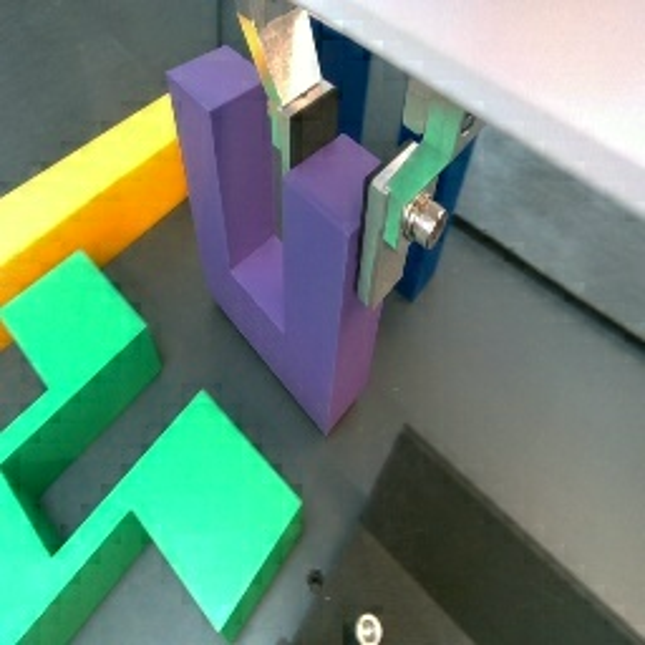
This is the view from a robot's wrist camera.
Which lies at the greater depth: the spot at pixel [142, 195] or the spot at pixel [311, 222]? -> The spot at pixel [142, 195].
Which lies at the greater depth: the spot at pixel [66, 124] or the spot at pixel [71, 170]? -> The spot at pixel [66, 124].
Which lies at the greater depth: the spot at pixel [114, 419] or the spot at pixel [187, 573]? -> The spot at pixel [114, 419].
